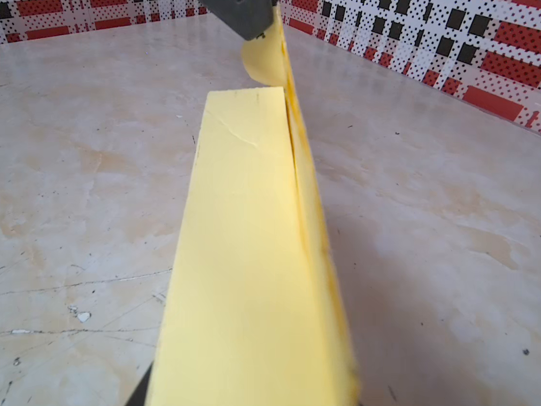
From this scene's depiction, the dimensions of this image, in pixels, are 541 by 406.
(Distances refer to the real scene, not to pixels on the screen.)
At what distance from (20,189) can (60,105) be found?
13.5 cm

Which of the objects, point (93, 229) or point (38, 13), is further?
point (38, 13)

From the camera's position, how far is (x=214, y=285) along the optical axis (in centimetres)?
8.5

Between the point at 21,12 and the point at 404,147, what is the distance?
60.9 centimetres

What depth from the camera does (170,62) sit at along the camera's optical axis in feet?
1.47

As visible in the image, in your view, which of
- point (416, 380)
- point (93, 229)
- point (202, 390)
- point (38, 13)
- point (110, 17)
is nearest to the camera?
point (202, 390)

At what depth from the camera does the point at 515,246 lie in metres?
0.26

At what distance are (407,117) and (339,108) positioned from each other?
7.4cm

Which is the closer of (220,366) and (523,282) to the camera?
(220,366)

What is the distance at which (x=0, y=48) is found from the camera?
1.423 ft

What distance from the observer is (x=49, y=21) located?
51.3cm

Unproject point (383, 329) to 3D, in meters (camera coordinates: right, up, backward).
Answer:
(0.064, -0.068, -0.198)

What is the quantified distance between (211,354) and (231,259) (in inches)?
0.99

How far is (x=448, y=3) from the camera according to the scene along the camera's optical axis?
1.499 ft

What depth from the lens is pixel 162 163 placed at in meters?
0.28

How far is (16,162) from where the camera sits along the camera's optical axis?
264mm

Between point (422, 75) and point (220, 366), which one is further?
point (422, 75)

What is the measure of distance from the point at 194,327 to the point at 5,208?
0.24 metres

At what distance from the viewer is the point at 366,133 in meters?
0.35

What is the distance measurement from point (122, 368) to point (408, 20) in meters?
0.55

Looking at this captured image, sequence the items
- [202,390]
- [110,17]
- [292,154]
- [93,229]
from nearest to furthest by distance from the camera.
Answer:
[202,390], [292,154], [93,229], [110,17]

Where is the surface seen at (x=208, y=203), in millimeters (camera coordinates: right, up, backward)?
(-21, 0, -106)

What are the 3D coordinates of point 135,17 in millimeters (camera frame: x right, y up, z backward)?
(-264, 339, -599)
